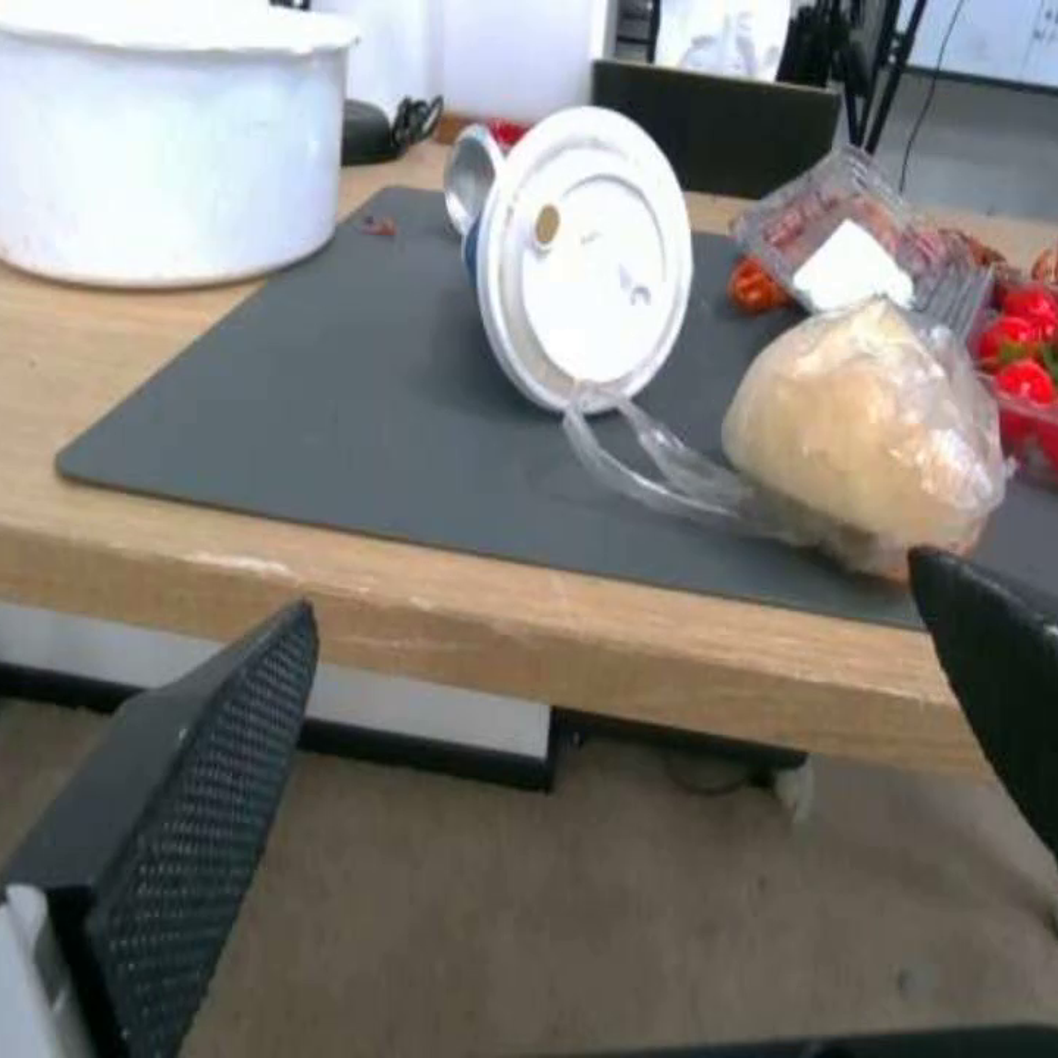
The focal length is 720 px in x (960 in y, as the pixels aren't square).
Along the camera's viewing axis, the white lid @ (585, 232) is 27.1 centimeters out.
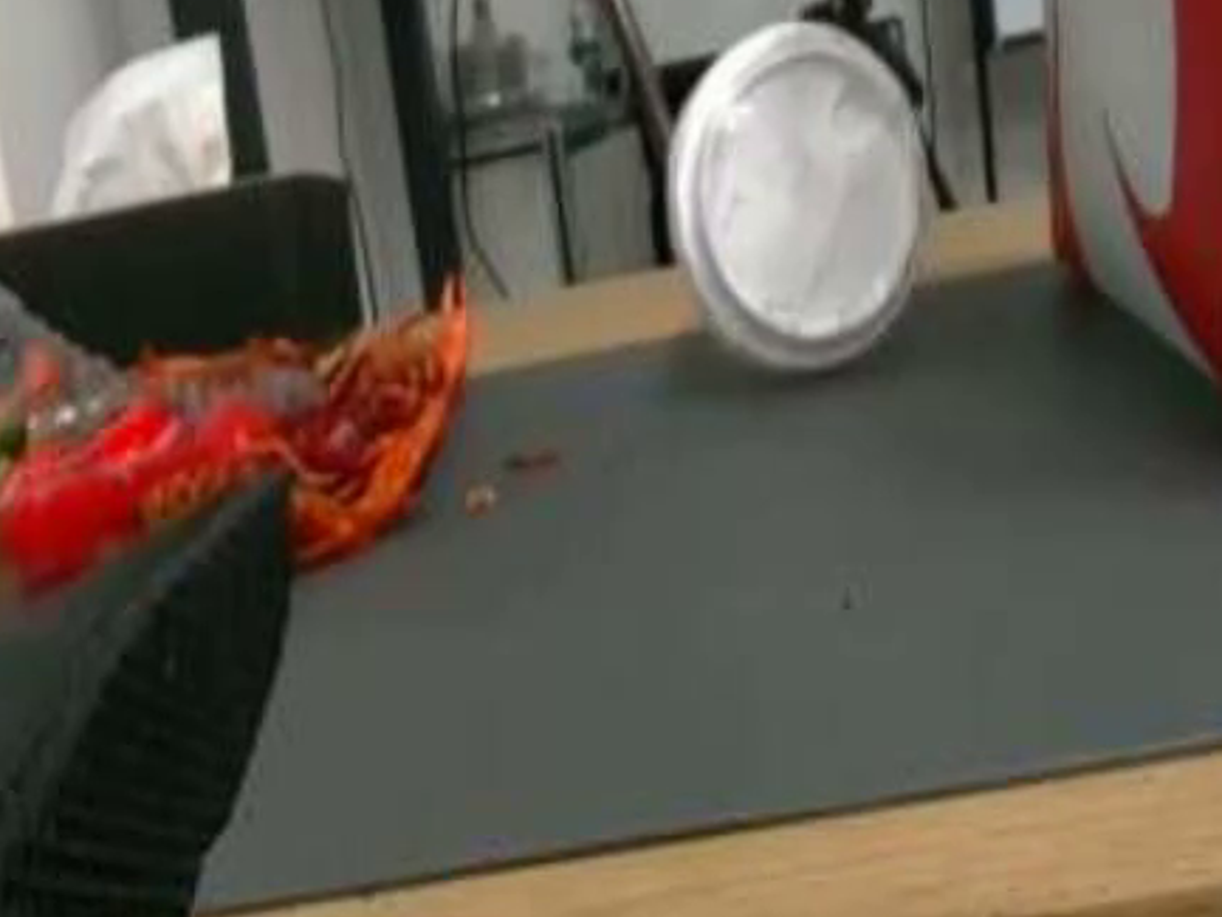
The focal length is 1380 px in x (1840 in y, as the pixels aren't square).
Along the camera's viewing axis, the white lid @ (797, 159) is 45.5 centimeters out.
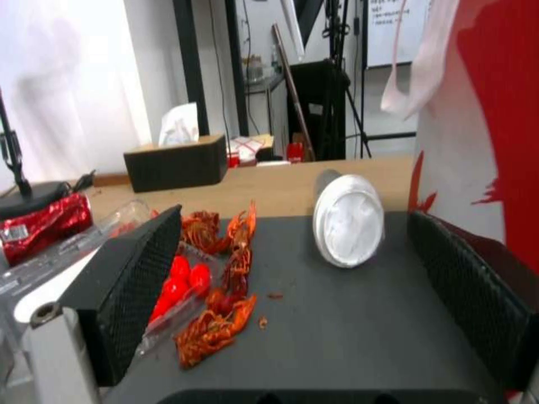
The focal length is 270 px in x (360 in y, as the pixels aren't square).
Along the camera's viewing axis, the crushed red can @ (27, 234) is 46.6 centimeters out.
